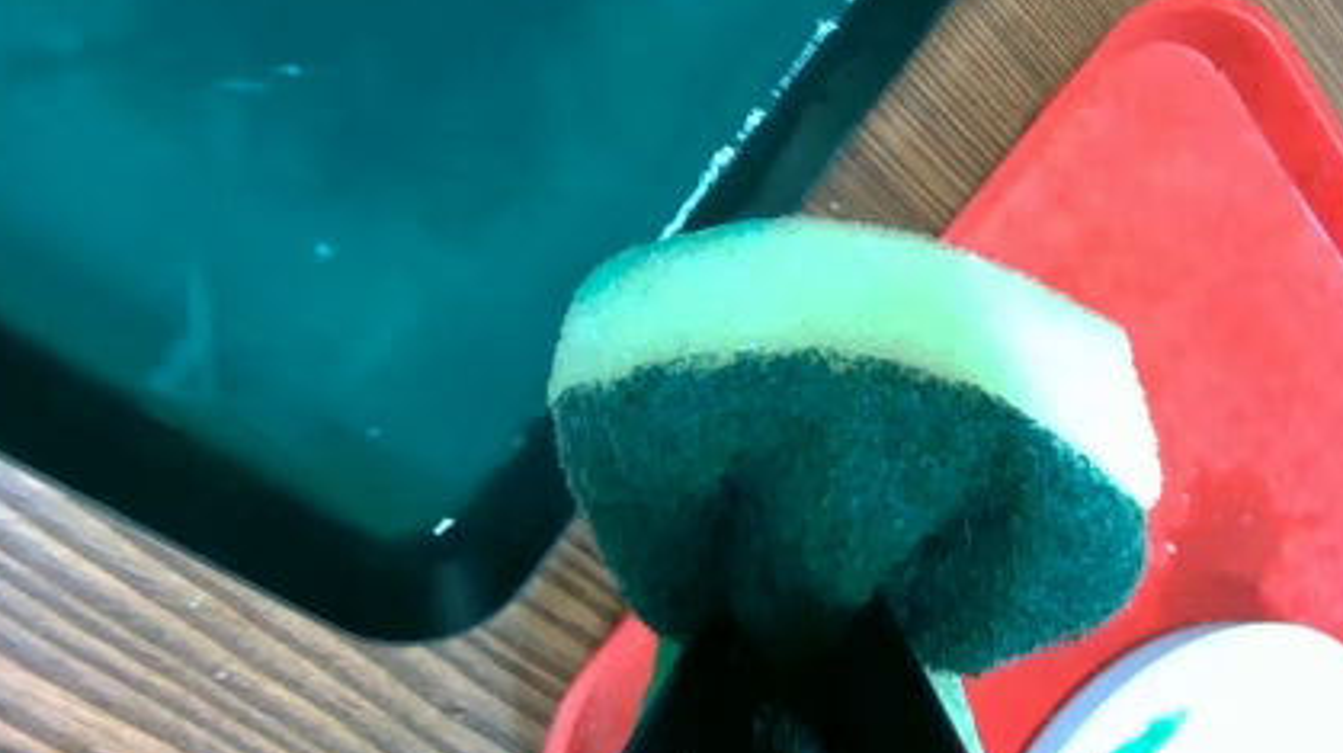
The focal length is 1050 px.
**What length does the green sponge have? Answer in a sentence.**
The estimated length of the green sponge is 4.8 cm.

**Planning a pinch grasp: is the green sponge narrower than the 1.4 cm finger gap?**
nope

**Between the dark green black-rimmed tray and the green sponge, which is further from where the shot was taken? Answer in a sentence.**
Between the green sponge and the dark green black-rimmed tray, the greater distance from the camera belongs to the dark green black-rimmed tray.

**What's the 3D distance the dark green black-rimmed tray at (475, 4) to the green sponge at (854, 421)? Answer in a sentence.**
The real-world distance between the dark green black-rimmed tray at (475, 4) and the green sponge at (854, 421) is approximately 17.8 cm.

